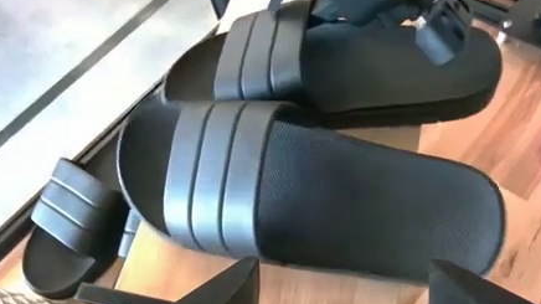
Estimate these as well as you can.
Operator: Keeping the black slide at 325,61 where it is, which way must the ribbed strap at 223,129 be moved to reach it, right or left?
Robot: right
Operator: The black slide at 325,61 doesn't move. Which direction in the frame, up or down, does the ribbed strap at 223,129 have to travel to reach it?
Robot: up
